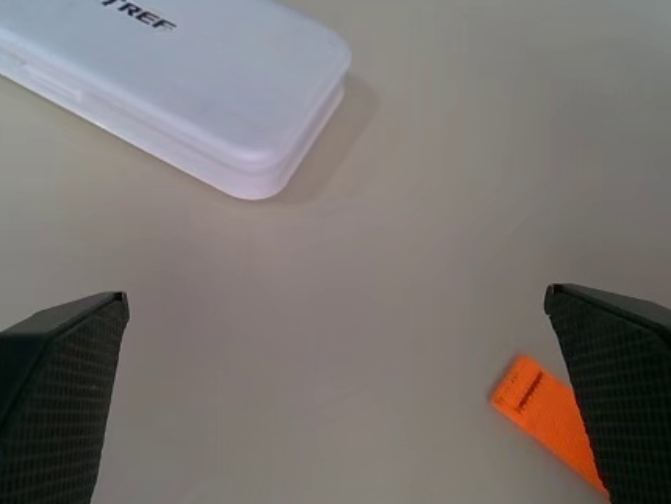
(1) Give me the range from the camera to pixel [654, 396]. I need it in centimeters. Roughly is fine. Number only.
Solution: 8
(2) Estimate the camera's range to pixel [125, 138]. I need it in centimeters. Roughly is fine. Number only.
Solution: 23
(3) Can you tell how far pixel [78, 414] is from the camera in centimeters? Roughly is fine. Number only.
Solution: 8
(4) Let me know whether pixel [22, 105] is farther from the camera than 10 cm. (yes/no)
Solution: yes
(5) Is pixel [75, 442] in excess of 4 cm from the lens? (yes/no)
Solution: yes
(6) need distance pixel [654, 396] to pixel [75, 442]
I need it in centimeters. Roughly is fine. Number only.
Solution: 7
(7) What is the depth value of pixel [618, 503] in centimeters? Roughly is fine. Number only.
Solution: 8
(8) Say the depth of pixel [660, 454]. I need it in centimeters. Roughly is fine. Number only.
Solution: 7
